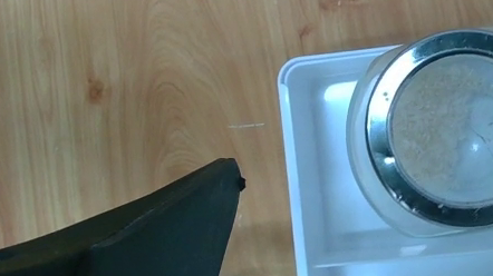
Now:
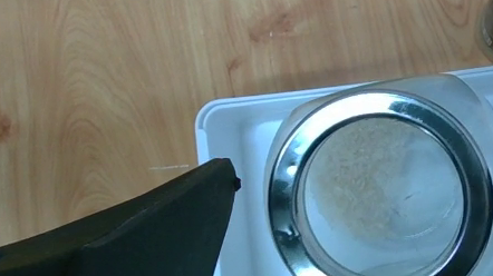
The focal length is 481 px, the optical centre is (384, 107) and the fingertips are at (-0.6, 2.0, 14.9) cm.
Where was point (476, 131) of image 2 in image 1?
out of view
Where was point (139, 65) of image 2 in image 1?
[218, 32]
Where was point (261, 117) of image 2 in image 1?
[333, 76]
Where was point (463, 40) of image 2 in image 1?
out of view
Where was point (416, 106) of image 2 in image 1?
out of view
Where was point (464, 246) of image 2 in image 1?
out of view
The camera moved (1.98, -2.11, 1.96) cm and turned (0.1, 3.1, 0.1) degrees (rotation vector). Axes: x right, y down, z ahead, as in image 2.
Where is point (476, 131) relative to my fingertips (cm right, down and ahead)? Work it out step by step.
Same point in image 1: out of view, so can't triangulate
Estimated depth ≈ 15.0 cm
Right of the camera = (x - centre x) · depth / focal length = (476 - 384) · 15.0 / 481 = 2.9 cm
Down from the camera = (y - centre y) · depth / focal length = (131 - 107) · 15.0 / 481 = 0.7 cm
Offset = (right, down, depth) - fingertips = (2.9, 0.7, 15.0) - (-0.6, 2.0, 14.9) = (3.5, -1.3, 0.1) cm
Between the fingers? maybe
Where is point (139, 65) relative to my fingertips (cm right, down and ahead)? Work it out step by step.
Same point in image 1: (218, 32)
Lens distortion: small
With the camera's turn undone = (218, 32) rotated by (-0.1, -3.1, -0.1) degrees = (188, 32)
Shift in x = 188 - 139 = 49 px
Pixels from centre = 188 - 384 = -196 px
Depth = (focal length · move right - pixels from centre · move ahead) / shift = (481 · 1.98 - (-196) · 1.96) / 49 = (952.38 - (-384.16)) / 49 = 1336.54 / 49 = 27.3 cm
Right of the camera = (x - centre x) · depth / focal length = (139 - 384) · 27.3 / 481 = -13.9 cm
Down from the camera = (y - centre y) · depth / focal length = (65 - 107) · 27.3 / 481 = -2.4 cm
Offset = (right, down, depth) - fingertips = (-13.9, -2.4, 27.3) - (-0.6, 2.0, 14.9) = (-13.3, -4.4, 12.4) cm
Between the fingers? no
